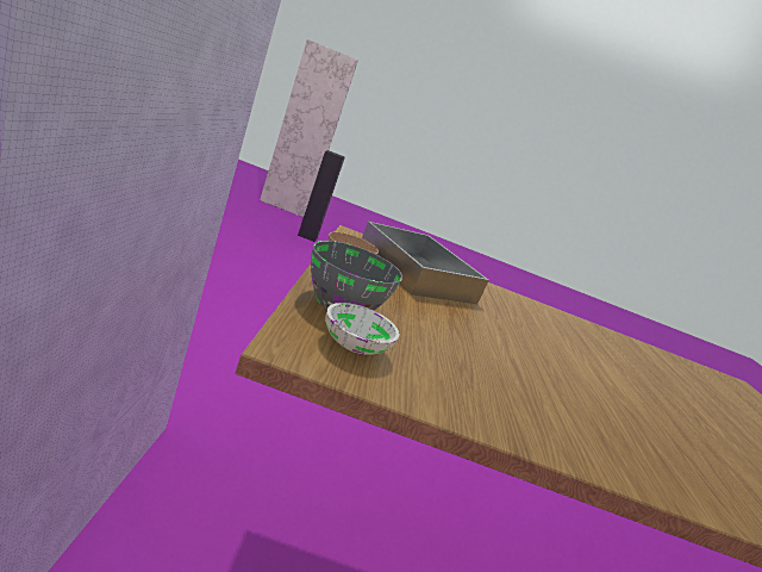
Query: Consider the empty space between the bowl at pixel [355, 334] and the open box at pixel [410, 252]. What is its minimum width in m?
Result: 0.26
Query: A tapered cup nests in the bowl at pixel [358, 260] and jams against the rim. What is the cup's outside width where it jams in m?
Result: 0.15
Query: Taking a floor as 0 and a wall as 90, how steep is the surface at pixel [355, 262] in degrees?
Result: 74
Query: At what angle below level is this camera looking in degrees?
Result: 19
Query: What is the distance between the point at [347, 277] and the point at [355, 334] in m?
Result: 0.08
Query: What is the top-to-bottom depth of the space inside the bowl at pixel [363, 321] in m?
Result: 0.04
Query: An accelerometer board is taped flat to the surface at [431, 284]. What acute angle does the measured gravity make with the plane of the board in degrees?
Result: 0
